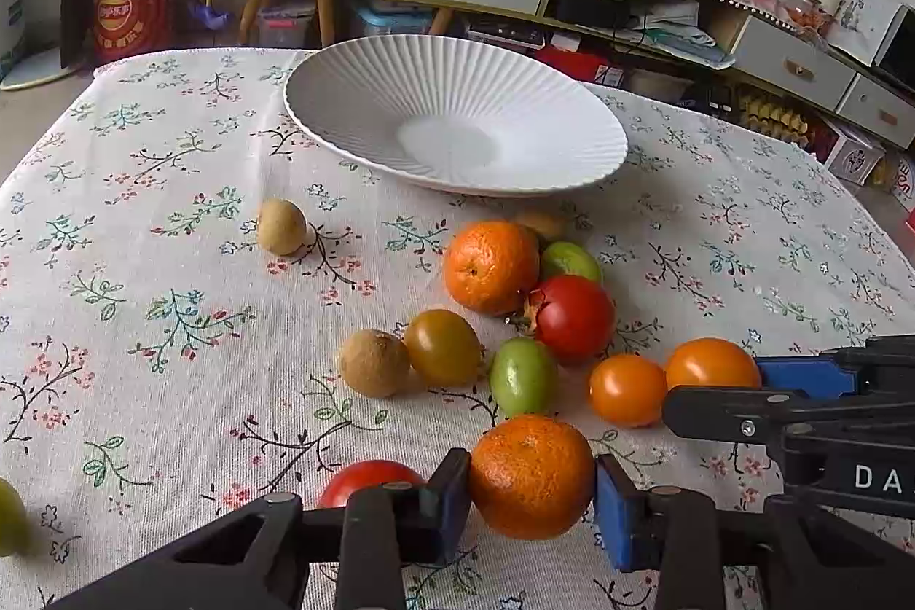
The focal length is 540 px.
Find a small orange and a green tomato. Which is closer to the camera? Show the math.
Small orange: at (532, 470), depth ≈ 13.6 cm
Green tomato: at (524, 374), depth ≈ 20.5 cm
Comparison: 13.6 < 20.5
Closer: small orange
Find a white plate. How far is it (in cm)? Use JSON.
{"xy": [452, 114], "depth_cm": 34.7}
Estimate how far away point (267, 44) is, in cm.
102.4
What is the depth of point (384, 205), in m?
0.280
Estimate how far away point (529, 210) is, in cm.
27.7
